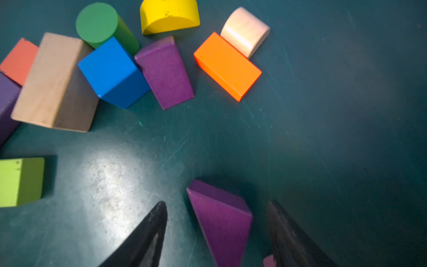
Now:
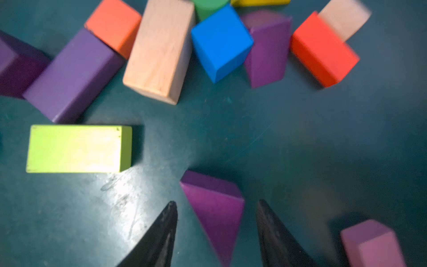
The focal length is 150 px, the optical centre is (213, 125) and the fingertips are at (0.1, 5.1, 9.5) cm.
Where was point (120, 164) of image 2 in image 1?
[17, 198]
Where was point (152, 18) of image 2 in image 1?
[43, 56]
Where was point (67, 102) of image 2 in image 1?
out of view
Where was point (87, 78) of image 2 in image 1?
out of view
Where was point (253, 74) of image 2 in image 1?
[157, 97]
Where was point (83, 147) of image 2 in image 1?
out of view
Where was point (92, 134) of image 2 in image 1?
out of view
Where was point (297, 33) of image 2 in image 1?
[196, 54]
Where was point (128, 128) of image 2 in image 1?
[37, 159]
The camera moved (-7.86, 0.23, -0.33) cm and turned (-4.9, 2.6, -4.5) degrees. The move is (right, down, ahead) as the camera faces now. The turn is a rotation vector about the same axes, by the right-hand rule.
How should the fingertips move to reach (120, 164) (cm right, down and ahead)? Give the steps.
Match in image 1: (17, 198)
Lens distortion: small
Without the rotation = (17, 198) rotated by (4.9, -2.6, 4.5) degrees = (0, 171)
Disparity in x = 0 − 120 = -120 px
Pixels from centre = 0 − 213 = -213 px
Depth = (focal length × move right − pixels from centre × move ahead) ÷ disparity = (150 × (-7.86) − (-213) × (-0.33)) ÷ (-120) = (-1179 − 70.29) ÷ (-120) = -1249.29 ÷ (-120) = 10.4 cm
Right of the camera ≈ -6.5 cm
Down from the camera ≈ 2.5 cm
Offset = (right, down, depth) − fingertips = (-6.5, 2.5, 10.4) − (0.1, 5.1, 9.5) = (-6.6, -2.6, 0.9) cm
Between the fingers? no
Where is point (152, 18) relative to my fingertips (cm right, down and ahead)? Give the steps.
Match in image 1: (43, 56)
Lens distortion: small
Without the rotation = (43, 56) rotated by (4.9, -2.6, 4.5) degrees = (24, 20)
Disparity in x = 24 − 152 = -128 px
Pixels from centre = 24 − 213 = -189 px
Depth = (focal length × move right − pixels from centre × move ahead) ÷ disparity = (150 × (-7.86) − (-189) × (-0.33)) ÷ (-128) = (-1179 − 62.37) ÷ (-128) = -1241.37 ÷ (-128) = 9.7 cm
Right of the camera ≈ -4.0 cm
Down from the camera ≈ -6.5 cm
Offset = (right, down, depth) − fingertips = (-4.0, -6.5, 9.7) − (0.1, 5.1, 9.5) = (-4.1, -11.6, 0.2) cm
Between the fingers? no
